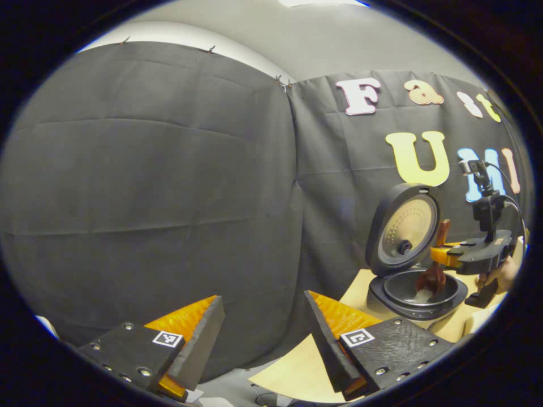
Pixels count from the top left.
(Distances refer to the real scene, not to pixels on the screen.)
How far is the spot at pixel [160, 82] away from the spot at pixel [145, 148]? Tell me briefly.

~34.7 cm

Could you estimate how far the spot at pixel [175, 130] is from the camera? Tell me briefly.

About 52.8 cm from the camera.

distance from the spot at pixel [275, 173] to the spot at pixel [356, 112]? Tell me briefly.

Looks like 67.0 cm.

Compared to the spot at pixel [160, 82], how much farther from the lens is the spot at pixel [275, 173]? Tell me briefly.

44.8 cm, approximately.

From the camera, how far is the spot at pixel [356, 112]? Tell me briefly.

About 87.1 cm.

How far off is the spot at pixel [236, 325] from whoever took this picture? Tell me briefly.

63.0 cm.

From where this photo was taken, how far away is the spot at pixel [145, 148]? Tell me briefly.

Maybe 44.8 cm.

